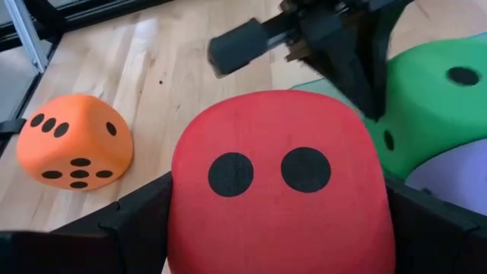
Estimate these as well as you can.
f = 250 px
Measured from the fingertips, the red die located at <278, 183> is 2.2 centimeters away.
